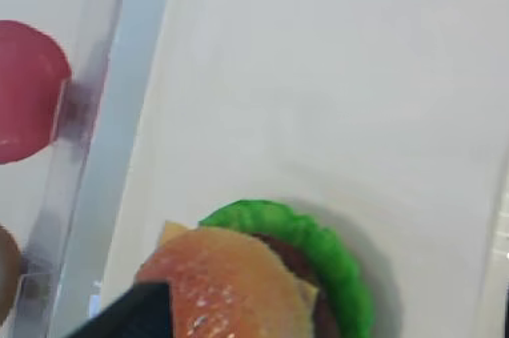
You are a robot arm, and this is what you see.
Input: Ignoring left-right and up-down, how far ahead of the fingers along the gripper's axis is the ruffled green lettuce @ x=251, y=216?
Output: 18.4 centimetres or so.
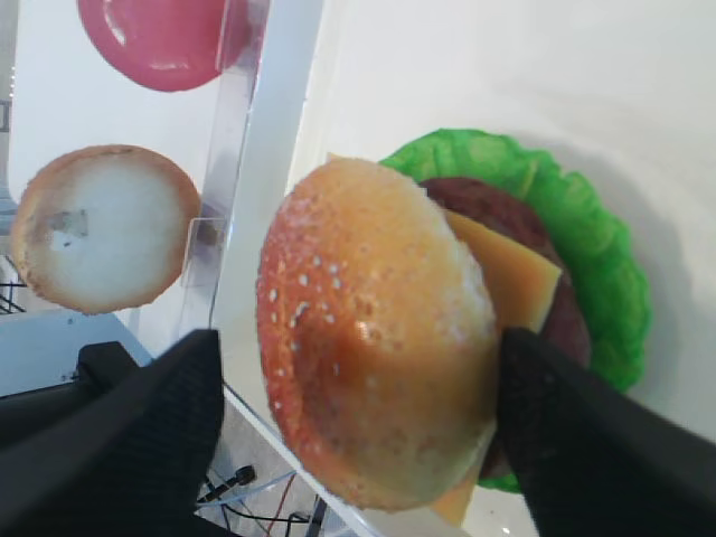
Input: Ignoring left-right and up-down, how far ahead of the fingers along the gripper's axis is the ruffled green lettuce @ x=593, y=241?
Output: 3.7 centimetres or so.
